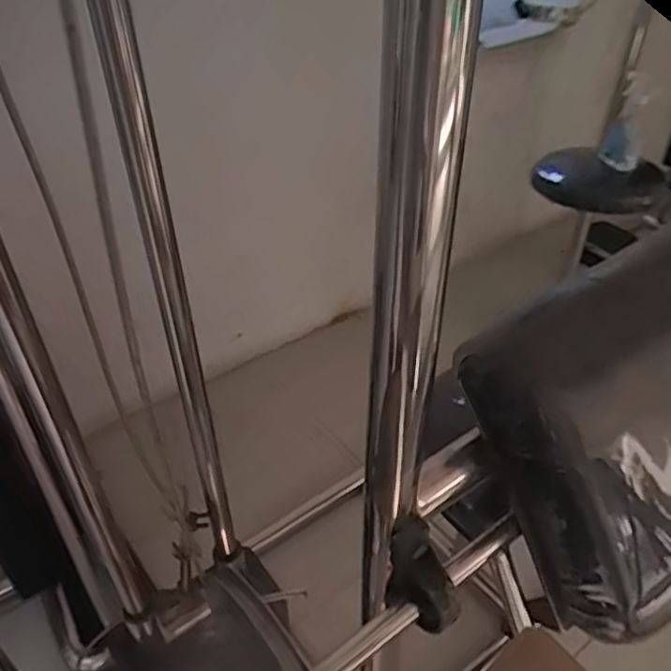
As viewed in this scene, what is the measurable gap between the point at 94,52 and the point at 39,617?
1292 mm

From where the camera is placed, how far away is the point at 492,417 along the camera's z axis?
607mm

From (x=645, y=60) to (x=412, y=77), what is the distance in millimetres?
2196

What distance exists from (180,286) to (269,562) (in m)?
1.05

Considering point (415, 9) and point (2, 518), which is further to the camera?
point (2, 518)

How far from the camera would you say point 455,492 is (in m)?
0.63

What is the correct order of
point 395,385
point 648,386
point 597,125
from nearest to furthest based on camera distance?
point 395,385
point 648,386
point 597,125

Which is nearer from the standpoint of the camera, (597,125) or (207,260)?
(207,260)

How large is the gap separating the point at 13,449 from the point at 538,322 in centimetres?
93.3

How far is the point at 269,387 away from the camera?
199.5cm

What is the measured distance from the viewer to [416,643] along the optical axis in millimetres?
1134

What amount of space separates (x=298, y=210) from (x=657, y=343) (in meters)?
1.01

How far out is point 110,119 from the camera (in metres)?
0.44

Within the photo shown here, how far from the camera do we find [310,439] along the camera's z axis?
1.86 m

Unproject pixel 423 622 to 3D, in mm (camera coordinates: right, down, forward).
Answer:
(83, 271, 584)

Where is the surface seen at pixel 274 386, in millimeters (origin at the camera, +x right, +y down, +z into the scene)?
(-199, 166, 2004)

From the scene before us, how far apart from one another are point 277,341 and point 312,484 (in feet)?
1.80

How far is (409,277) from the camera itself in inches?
16.55

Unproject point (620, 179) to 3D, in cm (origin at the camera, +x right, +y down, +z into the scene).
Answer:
(78.4, -42.9, 169.9)

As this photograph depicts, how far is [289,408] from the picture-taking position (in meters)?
1.94

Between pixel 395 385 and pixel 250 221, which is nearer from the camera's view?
pixel 395 385

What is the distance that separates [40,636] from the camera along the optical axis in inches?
51.62

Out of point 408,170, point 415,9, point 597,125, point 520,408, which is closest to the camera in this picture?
point 415,9
